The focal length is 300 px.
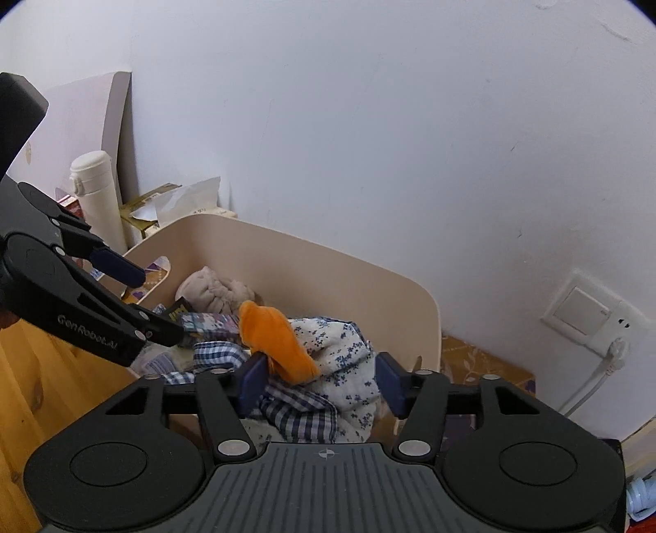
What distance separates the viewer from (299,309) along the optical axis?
0.352 meters

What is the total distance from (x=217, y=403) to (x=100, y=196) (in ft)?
1.289

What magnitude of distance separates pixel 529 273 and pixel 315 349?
274mm

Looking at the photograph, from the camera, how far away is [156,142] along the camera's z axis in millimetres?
451

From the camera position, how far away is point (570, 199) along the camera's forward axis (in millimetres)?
232

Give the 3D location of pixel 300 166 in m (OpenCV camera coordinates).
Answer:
(-0.033, -0.146, 0.365)

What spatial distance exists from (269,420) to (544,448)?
0.439 feet

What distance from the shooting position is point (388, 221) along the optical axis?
0.353 m

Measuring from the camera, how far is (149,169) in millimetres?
498

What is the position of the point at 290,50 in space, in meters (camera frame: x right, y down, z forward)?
(-0.044, -0.275, 0.282)

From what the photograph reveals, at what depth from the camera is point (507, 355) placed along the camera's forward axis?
36.1cm

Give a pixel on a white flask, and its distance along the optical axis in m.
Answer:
(96, 197), 0.307 m

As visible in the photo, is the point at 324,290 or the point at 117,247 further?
the point at 117,247

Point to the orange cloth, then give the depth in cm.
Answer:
(275,340), 14.5 cm

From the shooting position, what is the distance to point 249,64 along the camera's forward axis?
0.309 metres

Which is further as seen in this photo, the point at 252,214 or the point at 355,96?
the point at 252,214

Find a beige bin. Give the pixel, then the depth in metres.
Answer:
(312, 263), 0.313 metres

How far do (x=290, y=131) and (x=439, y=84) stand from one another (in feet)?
0.621

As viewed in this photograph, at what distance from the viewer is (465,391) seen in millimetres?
82
